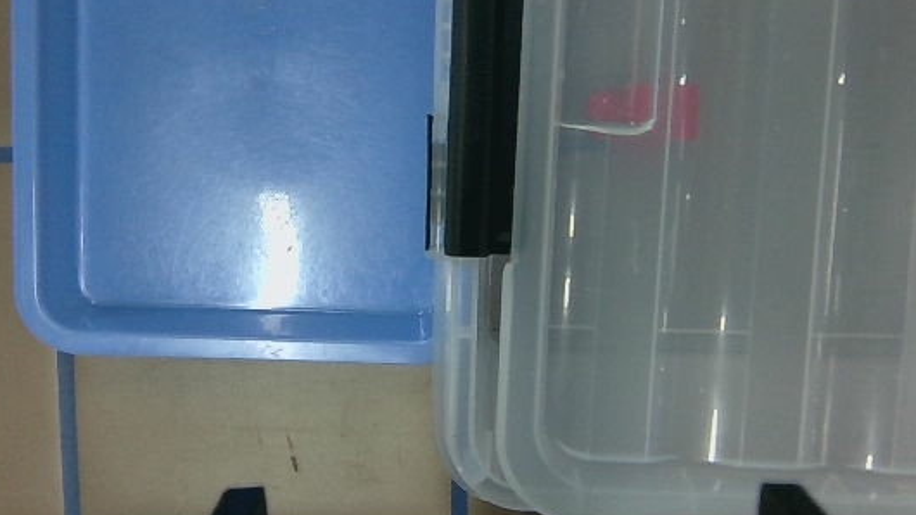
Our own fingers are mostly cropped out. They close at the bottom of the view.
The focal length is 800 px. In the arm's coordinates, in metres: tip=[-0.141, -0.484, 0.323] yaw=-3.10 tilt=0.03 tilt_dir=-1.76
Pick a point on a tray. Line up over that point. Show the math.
Tray: at (246, 82)
Where the gripper would land: (484, 322)
Error right in the picture ≈ -0.133 m
Error up in the picture ≈ 0.107 m
Picture right, in the arm's axes = (cos(yaw), sin(yaw)) = (cos(-3.10), sin(-3.10)) = (-0.999, -0.042)
Picture up, in the arm's axes = (-sin(yaw), cos(yaw)) = (0.042, -0.999)
Move = error right × picture right + error up × picture up = -0.133 × (-0.999, -0.042) + 0.107 × (0.042, -0.999) = (0.137, -0.101) m
Goal = tip + move = (-0.141, -0.484) + (0.137, -0.101) = (-0.004, -0.585) m
Distance to move = √(0.137² + (-0.101)²) = 0.170 m
Lined up already (within 0.02 m)? 0.170 ≥ 0.02, so no
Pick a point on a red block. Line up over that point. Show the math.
Red block: at (642, 106)
Where the gripper would land: (484, 322)
Error right in the picture ≈ 0.066 m
Error up in the picture ≈ 0.085 m
Picture right, in the arm's axes = (cos(yaw), sin(yaw)) = (cos(-3.10), sin(-3.10)) = (-0.999, -0.042)
Picture up, in the arm's axes = (-sin(yaw), cos(yaw)) = (0.042, -0.999)
Move = error right × picture right + error up × picture up = 0.066 × (-0.999, -0.042) + 0.085 × (0.042, -0.999) = (-0.062, -0.088) m
Goal = tip + move = (-0.141, -0.484) + (-0.062, -0.088) = (-0.203, -0.572) m
Distance to move = √((-0.062)² + (-0.088)²) = 0.108 m
Lined up already (within 0.02 m)? 0.108 ≥ 0.02, so no
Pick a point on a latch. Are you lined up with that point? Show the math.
Latch: at (477, 30)
Where the gripper would land: (484, 322)
Error right in the picture ≈ -0.002 m
Error up in the picture ≈ 0.112 m
Picture right, in the arm's axes = (cos(yaw), sin(yaw)) = (cos(-3.10), sin(-3.10)) = (-0.999, -0.042)
Picture up, in the arm's axes = (-sin(yaw), cos(yaw)) = (0.042, -0.999)
Move = error right × picture right + error up × picture up = -0.002 × (-0.999, -0.042) + 0.112 × (0.042, -0.999) = (0.007, -0.112) m
Goal = tip + move = (-0.141, -0.484) + (0.007, -0.112) = (-0.134, -0.596) m
Distance to move = √(0.007² + (-0.112)²) = 0.112 m
Lined up (within 0.02 m)? 0.112 ≥ 0.02, so no
